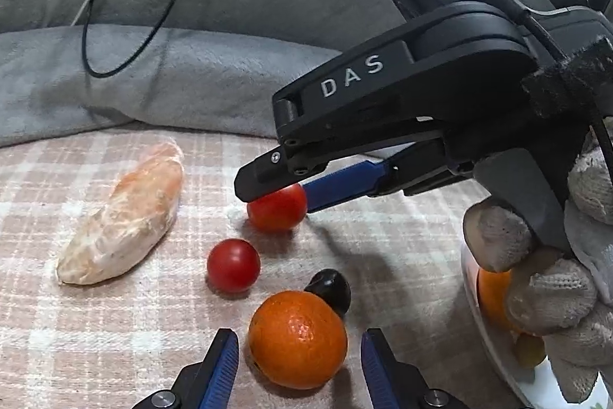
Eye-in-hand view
Question: Looking at the picture, what's the actual width of the smaller cherry tomato at pixel <234, 260>, in cm?
Answer: Edge to edge, the smaller cherry tomato at pixel <234, 260> spans 2.4 centimetres.

Question: How far from the camera would you say the smaller cherry tomato at pixel <234, 260> is, in cm?
Answer: The camera sees the smaller cherry tomato at pixel <234, 260> at a depth of 14.2 centimetres.

